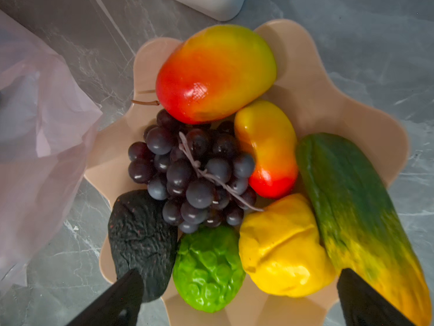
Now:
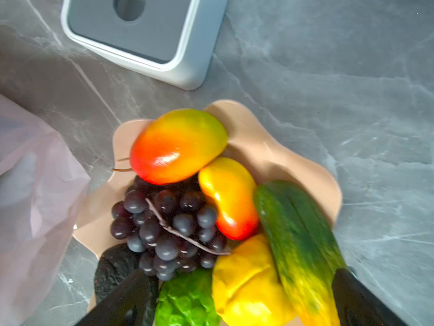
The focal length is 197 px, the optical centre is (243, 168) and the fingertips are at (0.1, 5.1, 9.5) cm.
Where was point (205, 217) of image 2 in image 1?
[242, 165]
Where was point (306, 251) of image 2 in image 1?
[367, 212]
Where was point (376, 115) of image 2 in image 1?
out of view
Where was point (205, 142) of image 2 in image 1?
[253, 71]
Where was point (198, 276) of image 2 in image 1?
[223, 232]
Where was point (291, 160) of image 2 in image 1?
[347, 109]
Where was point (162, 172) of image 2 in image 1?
[197, 104]
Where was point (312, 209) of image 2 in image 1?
[369, 167]
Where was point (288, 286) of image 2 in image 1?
[336, 249]
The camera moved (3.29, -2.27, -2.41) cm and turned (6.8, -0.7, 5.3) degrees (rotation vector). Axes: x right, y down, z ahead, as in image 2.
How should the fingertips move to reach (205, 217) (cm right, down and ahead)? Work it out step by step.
Same point in image 1: (242, 165)
Lens distortion: small
Without the rotation = (242, 165) rotated by (-6.8, 0.7, -5.3) degrees = (245, 188)
Shift in x = 245 - 205 = 40 px
Pixels from centre = 245 - 243 = 2 px
Depth = (focal length * move right - pixels from centre * move ahead) / shift = (197 * 3.29 - 2 * (-2.41)) / 40 = (648.13 - (-4.82)) / 40 = 652.95 / 40 = 16.3 cm
Right of the camera: about -3.2 cm
Down from the camera: about 3.8 cm
From the fingertips = (right, down, depth) - fingertips = (-3.2, 3.8, 16.3) - (0.1, 5.1, 9.5) = (-3.3, -1.3, 6.8) cm
Between the fingers? no
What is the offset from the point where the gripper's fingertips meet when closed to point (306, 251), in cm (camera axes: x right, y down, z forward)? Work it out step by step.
Same point in image 1: (367, 212)
Lens distortion: small
Without the rotation = (367, 212) rotated by (-6.8, 0.7, -5.3) degrees = (379, 225)
Shift in x = 379 - 306 = 73 px
Pixels from centre = 379 - 243 = 136 px
Depth = (focal length * move right - pixels from centre * move ahead) / shift = (197 * 3.29 - 136 * (-2.41)) / 73 = (648.13 - (-327.76)) / 73 = 975.89 / 73 = 13.4 cm
Right of the camera: about 4.3 cm
Down from the camera: about 5.3 cm
From the fingertips = (right, down, depth) - fingertips = (4.3, 5.3, 13.4) - (0.1, 5.1, 9.5) = (4.2, 0.2, 3.9) cm
Between the fingers? no
